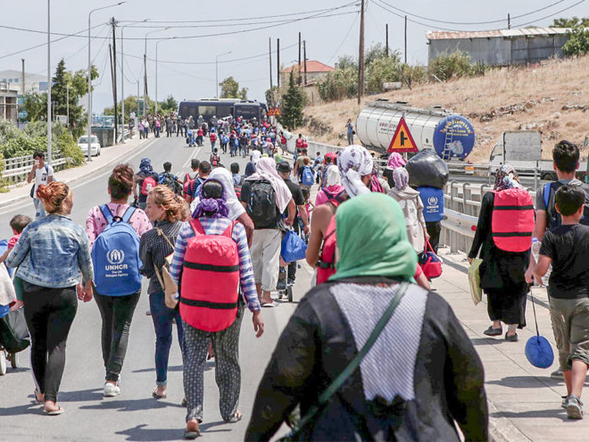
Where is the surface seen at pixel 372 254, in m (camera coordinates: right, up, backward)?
(0.24, -0.10, -2.99)

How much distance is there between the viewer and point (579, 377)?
6.69 meters

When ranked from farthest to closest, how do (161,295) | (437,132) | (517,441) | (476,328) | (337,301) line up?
(437,132) → (476,328) → (161,295) → (517,441) → (337,301)

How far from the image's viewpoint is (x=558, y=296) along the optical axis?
7.00 meters

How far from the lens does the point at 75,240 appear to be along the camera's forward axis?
7.07m

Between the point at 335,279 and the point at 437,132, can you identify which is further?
the point at 437,132

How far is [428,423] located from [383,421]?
0.50ft

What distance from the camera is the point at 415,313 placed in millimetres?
2995

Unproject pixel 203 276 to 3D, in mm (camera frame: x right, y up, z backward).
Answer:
(-624, -378, -6502)

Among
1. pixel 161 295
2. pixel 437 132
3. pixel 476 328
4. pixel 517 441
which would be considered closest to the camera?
pixel 517 441

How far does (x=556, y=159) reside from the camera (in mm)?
7639

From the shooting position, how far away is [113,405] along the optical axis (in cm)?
740

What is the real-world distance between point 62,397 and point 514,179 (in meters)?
4.93

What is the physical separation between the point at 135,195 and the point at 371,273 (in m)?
13.0

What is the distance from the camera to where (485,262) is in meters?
9.44

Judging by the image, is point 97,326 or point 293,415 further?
point 97,326

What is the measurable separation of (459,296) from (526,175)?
28.2m

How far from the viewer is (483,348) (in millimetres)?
9308

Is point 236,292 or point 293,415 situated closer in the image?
point 293,415

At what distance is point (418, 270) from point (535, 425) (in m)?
1.36

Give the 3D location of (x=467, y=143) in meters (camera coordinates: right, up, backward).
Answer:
(7.68, 3.46, -43.14)

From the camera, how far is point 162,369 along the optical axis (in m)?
7.58

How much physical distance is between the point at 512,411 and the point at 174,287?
101 inches
